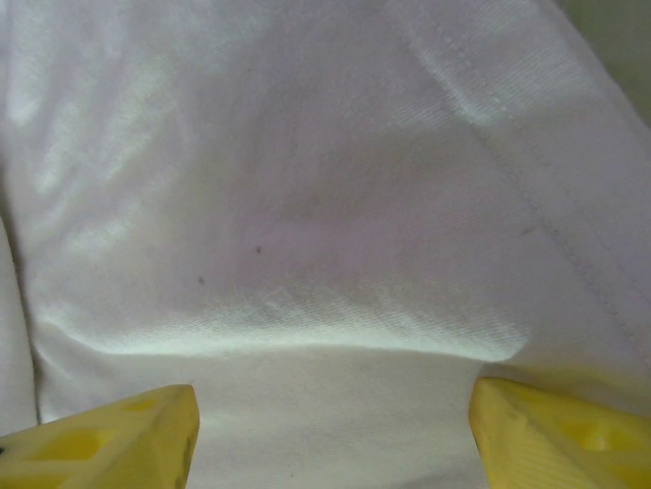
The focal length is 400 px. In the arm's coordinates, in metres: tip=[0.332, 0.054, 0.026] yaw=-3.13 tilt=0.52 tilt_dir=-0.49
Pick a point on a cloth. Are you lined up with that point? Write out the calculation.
Cloth: pixel (321, 213)
Where the gripper would land: (359, 372)
Offset right in the image: about -0.010 m
Offset up in the image: about 0.042 m
Image right, in the arm's axes = (cos(yaw), sin(yaw)) = (cos(-3.13), sin(-3.13)) = (-1.000, -0.012)
Image up, in the arm's axes = (-sin(yaw), cos(yaw)) = (0.012, -1.000)
Move = offset right * image right + offset up * image up = -0.010 * (-1.000, -0.012) + 0.042 * (0.012, -1.000) = (0.011, -0.042) m
Goal = tip + move = (0.332, 0.054) + (0.011, -0.042) = (0.343, 0.012) m
Length of the move = sqrt(0.011^2 + (-0.042)^2) = 0.043 m
Lined up (within 0.02 m)? 0.043 >= 0.02, so no
